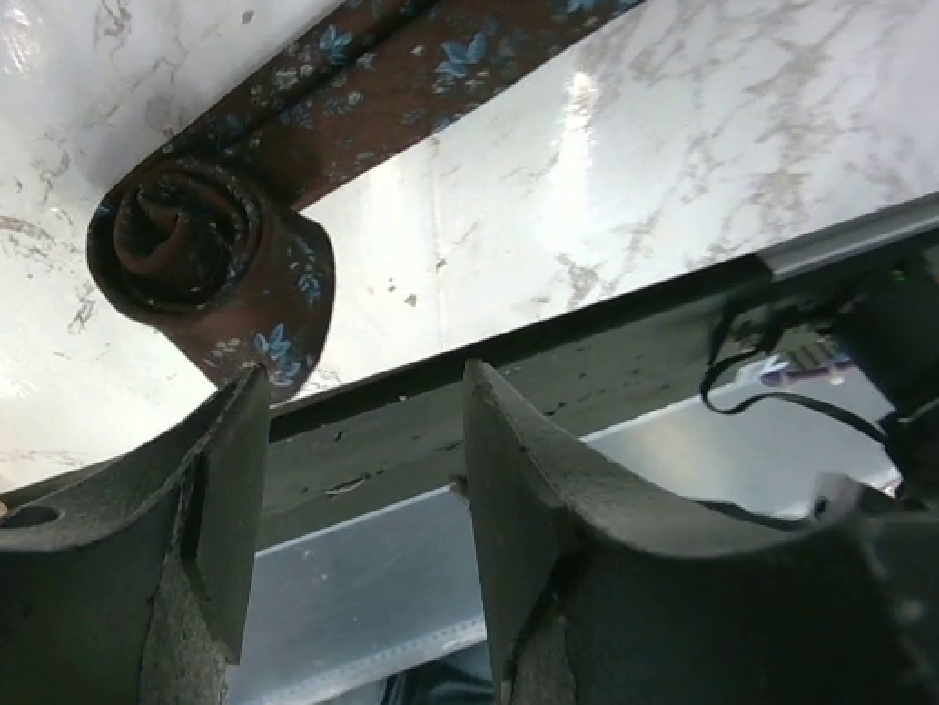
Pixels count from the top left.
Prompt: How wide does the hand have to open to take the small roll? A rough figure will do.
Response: 5 cm.

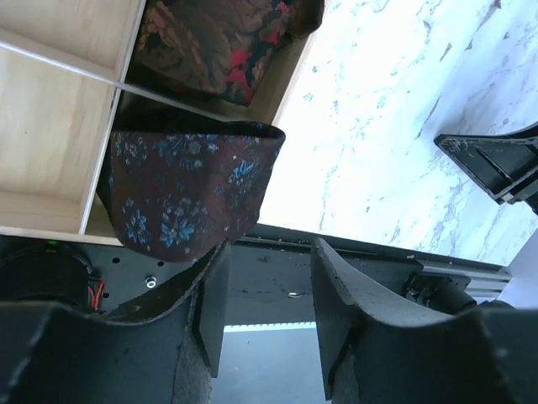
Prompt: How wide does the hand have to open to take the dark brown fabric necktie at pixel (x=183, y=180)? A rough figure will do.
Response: 11 cm.

